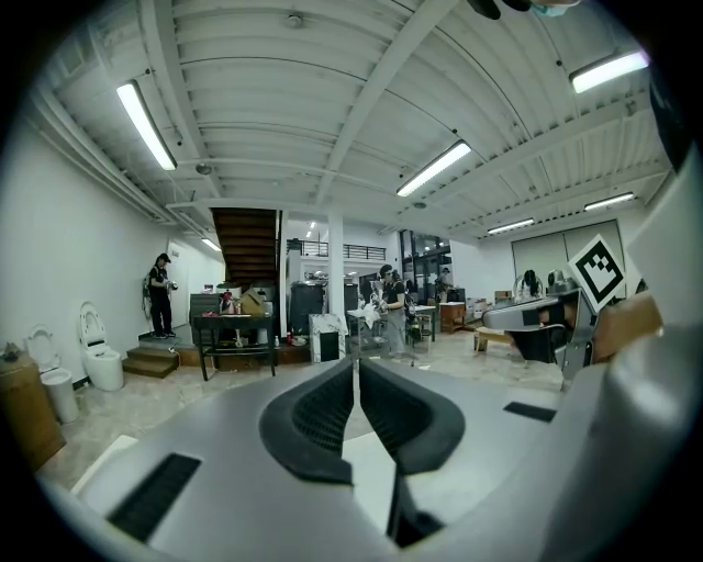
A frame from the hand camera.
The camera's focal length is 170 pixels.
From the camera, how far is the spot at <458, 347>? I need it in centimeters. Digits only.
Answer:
269.9
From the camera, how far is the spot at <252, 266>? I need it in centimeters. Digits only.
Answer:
372.5
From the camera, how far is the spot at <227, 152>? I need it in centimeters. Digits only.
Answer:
143.3
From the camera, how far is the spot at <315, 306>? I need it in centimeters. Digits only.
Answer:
283.9
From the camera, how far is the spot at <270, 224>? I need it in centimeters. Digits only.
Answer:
304.5
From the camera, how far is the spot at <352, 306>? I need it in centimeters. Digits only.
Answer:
305.8
